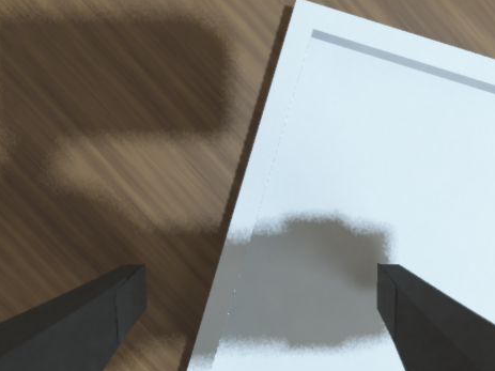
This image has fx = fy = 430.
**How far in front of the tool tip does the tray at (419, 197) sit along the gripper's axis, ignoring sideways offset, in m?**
Ignoring sideways offset, the tray at (419, 197) is ahead of the fingertips along the gripper's axis by 0.007 m.

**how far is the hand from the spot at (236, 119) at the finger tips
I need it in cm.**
The separation between the fingertips and the spot at (236, 119) measures 5.9 cm.

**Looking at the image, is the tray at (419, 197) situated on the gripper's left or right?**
To bring the tool in line with the tray at (419, 197), nudge it right.

